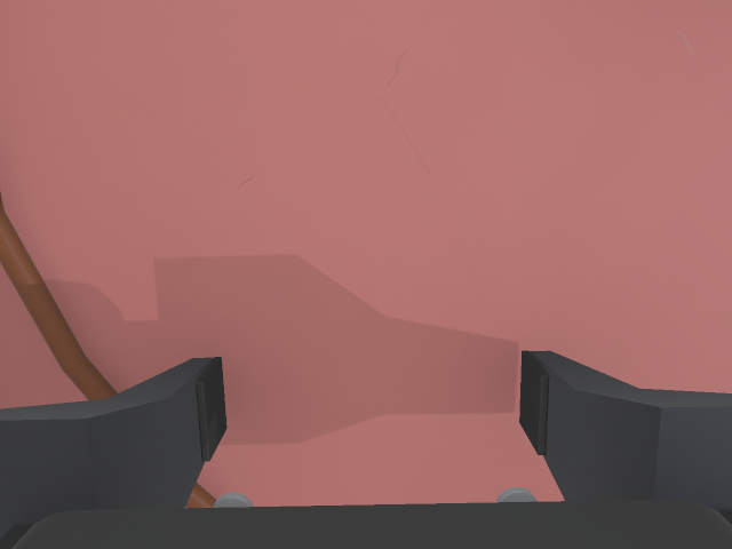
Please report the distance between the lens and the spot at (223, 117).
124 millimeters
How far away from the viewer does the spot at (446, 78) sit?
123 millimeters
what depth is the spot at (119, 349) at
135 millimeters
